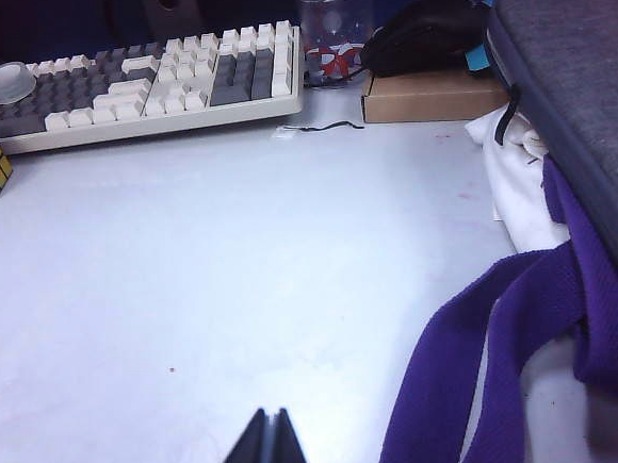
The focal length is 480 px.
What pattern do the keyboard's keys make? Blocks of cream and dark grey keys
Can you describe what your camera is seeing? A mostly clear white tabletop with a keyboard and a small cardboard box at the back, and a purple strip of fabric, white cloth and a dark grey fabric-covered object on the right.
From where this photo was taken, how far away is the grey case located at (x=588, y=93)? ~252 mm
